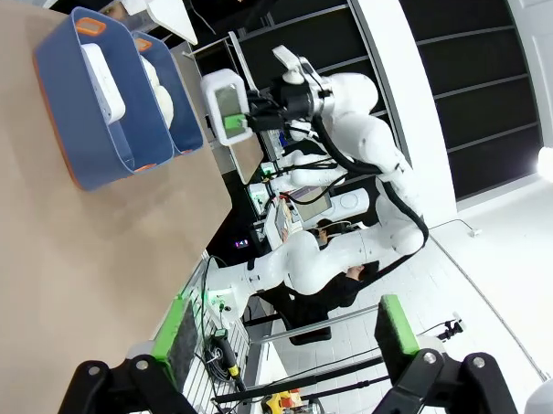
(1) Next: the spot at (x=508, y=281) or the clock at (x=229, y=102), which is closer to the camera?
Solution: the clock at (x=229, y=102)
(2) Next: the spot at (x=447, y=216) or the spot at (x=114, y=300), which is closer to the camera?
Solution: the spot at (x=114, y=300)
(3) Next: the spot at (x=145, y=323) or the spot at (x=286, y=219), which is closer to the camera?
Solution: the spot at (x=145, y=323)
